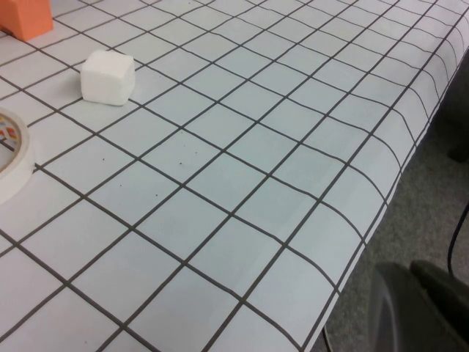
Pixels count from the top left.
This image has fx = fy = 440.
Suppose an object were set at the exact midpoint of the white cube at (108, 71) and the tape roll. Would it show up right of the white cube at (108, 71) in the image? no
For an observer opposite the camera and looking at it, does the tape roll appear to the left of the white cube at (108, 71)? no
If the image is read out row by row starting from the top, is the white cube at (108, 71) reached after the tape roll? no
